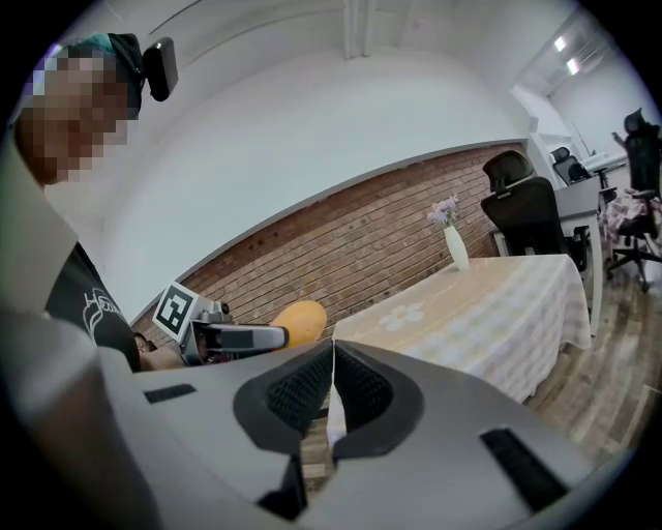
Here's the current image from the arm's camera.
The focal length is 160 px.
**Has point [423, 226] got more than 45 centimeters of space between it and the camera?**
Yep

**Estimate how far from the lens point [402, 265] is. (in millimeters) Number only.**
943

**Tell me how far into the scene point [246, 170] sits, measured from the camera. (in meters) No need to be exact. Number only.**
0.85

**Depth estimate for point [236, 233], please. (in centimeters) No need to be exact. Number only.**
86

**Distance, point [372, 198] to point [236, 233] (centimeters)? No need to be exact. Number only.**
89

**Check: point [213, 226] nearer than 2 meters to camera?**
Yep

